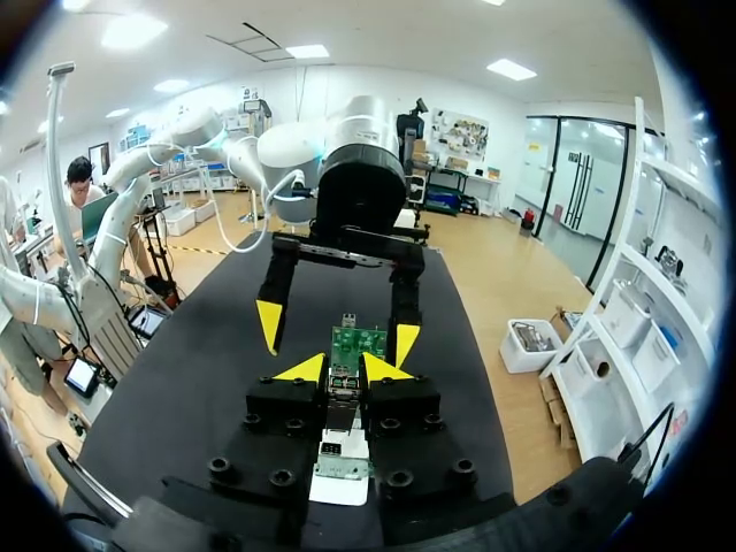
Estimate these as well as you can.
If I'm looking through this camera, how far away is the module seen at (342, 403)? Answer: 10.0 cm
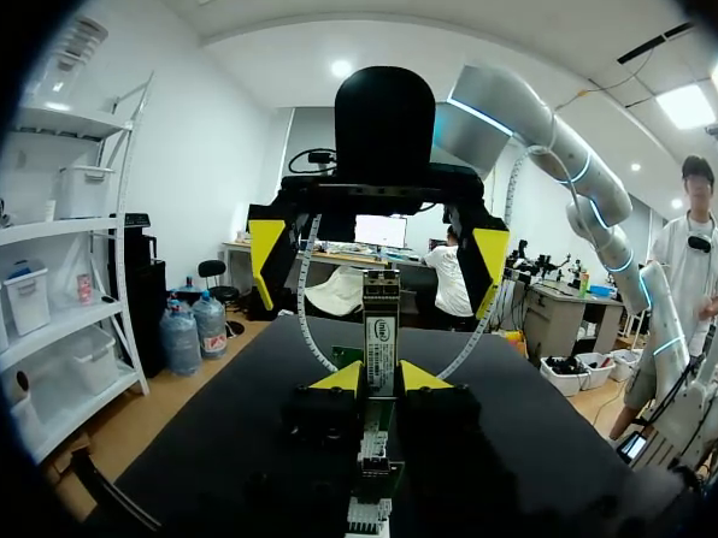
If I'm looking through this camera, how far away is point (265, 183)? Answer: 309.8 cm
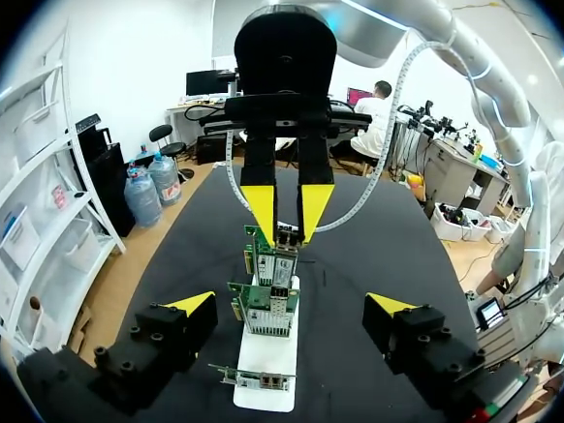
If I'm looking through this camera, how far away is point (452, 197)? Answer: 148.6 cm
